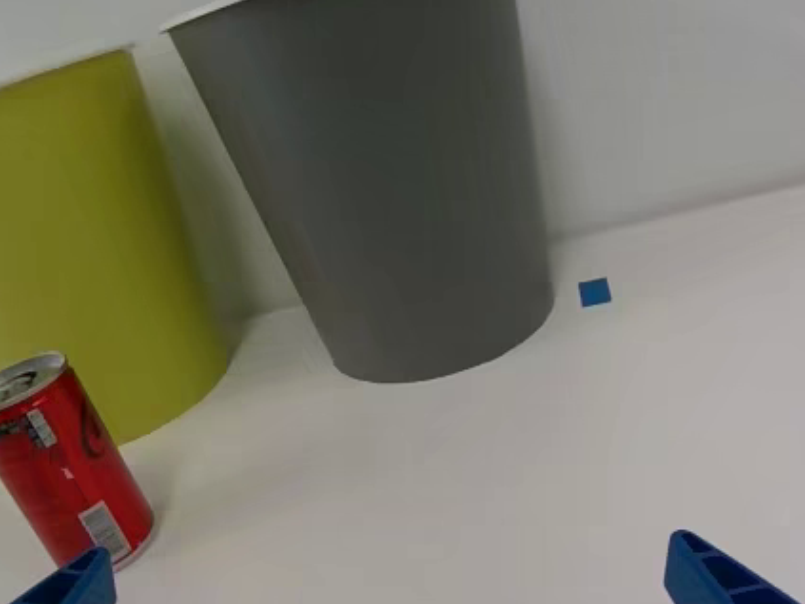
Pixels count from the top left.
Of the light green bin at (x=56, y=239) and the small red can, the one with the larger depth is the light green bin.
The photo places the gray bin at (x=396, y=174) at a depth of 38.9 cm.
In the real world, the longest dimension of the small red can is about 11.3 cm.
